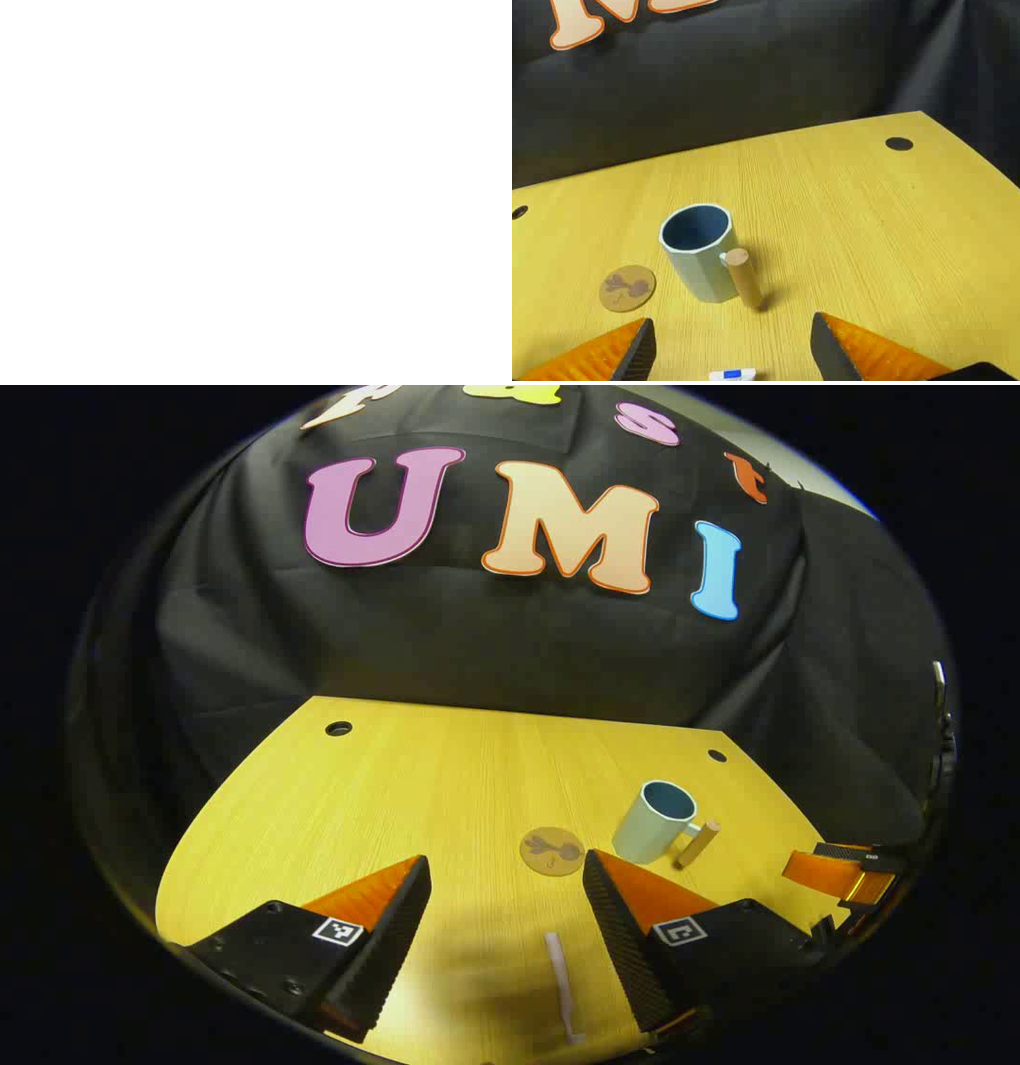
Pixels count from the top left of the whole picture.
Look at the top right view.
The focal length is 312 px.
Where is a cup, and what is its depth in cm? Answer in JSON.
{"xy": [701, 252], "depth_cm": 30.1}
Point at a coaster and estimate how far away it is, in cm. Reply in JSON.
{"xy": [627, 287], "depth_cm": 39.6}
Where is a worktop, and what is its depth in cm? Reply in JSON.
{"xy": [943, 240], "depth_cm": 33.7}
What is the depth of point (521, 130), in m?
0.622
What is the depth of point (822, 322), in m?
0.131
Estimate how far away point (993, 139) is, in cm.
67.3
